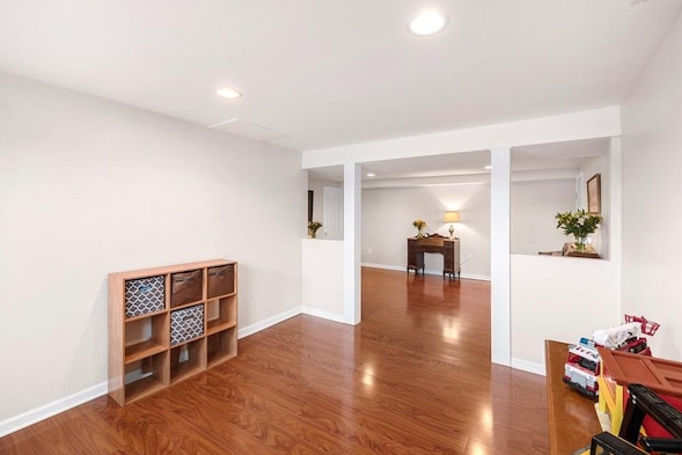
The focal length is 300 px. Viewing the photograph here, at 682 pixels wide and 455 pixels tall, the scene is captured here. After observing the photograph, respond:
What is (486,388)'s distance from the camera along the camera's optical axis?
243cm

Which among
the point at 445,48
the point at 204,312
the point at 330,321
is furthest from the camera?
the point at 330,321

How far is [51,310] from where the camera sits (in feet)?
7.07

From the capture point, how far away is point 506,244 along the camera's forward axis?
9.28 feet

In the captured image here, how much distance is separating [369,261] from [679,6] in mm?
7199

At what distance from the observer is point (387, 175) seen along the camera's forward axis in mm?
6396

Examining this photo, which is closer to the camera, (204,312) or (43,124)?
(43,124)

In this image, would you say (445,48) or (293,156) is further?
(293,156)

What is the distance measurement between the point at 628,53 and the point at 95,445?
3.82 metres

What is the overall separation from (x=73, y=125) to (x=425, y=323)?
13.0 feet

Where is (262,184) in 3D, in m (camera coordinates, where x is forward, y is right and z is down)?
(3.71, -0.95, -0.52)

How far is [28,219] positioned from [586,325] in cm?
423

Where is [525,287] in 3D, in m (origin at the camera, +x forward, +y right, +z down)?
(2.75, 1.70, 0.55)

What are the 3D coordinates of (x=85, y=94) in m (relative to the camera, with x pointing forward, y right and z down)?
(2.28, -1.87, -0.97)

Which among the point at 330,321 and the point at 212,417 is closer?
the point at 212,417

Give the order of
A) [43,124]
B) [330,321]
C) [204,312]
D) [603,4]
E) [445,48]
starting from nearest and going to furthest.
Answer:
1. [603,4]
2. [445,48]
3. [43,124]
4. [204,312]
5. [330,321]

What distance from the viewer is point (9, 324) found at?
199cm

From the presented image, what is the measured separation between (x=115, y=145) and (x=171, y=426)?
2.12 m

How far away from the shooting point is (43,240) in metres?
2.12

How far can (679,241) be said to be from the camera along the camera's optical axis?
4.28 ft

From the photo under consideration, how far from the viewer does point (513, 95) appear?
2.18 m

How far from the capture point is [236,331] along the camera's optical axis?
3.07 metres

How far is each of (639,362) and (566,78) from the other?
1727 millimetres
